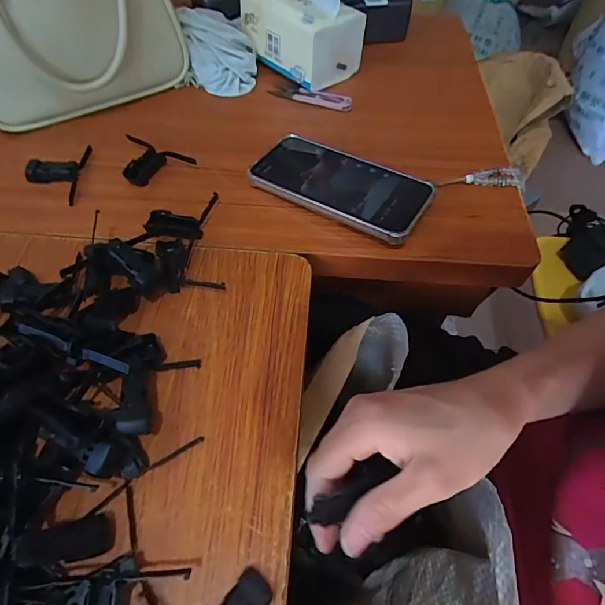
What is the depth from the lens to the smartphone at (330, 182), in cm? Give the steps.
Opposite edges: (266, 153), (419, 218)
True span parallel to the image plane ≈ 16.0 cm
Apparent span = √((419 - 266)² + (218 - 153)²) = 166 px
Focal length ≈ 410 px
Distance from the camera = focal length · true span / apparent span = 410 · 16.0 / 166 = 39.5 cm
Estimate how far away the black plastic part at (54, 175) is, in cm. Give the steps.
Opposite edges: (90, 145), (69, 206)
True span parallel to the image plane ≈ 6.4 cm
Apparent span = √((90 - 69)² + (206 - 145)²) = 65 px
Distance from the camera = focal length · true span / apparent span = 410 · 6.4 / 65 = 40.4 cm
